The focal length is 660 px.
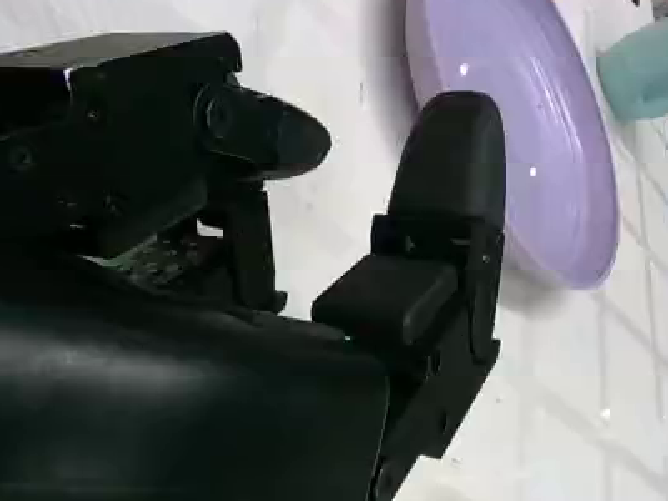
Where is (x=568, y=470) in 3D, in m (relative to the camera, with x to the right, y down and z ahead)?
(0.116, 0.109, 0.318)

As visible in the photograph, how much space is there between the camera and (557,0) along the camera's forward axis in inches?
18.78

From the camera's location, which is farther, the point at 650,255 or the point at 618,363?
the point at 650,255

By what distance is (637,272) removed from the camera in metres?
0.459

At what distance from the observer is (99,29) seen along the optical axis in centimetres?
17.9

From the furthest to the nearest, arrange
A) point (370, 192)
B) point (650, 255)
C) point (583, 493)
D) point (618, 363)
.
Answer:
point (650, 255) > point (618, 363) > point (583, 493) > point (370, 192)

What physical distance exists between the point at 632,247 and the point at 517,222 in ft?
0.623

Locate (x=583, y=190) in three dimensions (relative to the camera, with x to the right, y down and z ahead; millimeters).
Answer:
(149, -36, 377)

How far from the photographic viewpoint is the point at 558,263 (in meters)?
0.332

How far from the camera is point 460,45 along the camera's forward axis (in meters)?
0.324

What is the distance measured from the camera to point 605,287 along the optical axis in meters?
0.407

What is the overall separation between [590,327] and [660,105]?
0.675ft

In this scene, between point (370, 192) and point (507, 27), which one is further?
point (507, 27)

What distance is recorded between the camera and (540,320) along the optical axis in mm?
334

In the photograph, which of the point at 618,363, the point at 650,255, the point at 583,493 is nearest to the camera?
the point at 583,493

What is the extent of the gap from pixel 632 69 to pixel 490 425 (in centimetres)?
34.1

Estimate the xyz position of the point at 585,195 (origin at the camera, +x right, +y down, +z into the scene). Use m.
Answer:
(0.150, -0.033, 0.376)

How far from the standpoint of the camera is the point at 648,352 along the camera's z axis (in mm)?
438

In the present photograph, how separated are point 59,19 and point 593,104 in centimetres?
31.5

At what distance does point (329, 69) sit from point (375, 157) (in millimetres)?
39

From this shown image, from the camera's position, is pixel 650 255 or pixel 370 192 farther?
pixel 650 255

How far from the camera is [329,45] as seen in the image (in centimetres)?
25.2

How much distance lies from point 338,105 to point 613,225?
8.02 inches
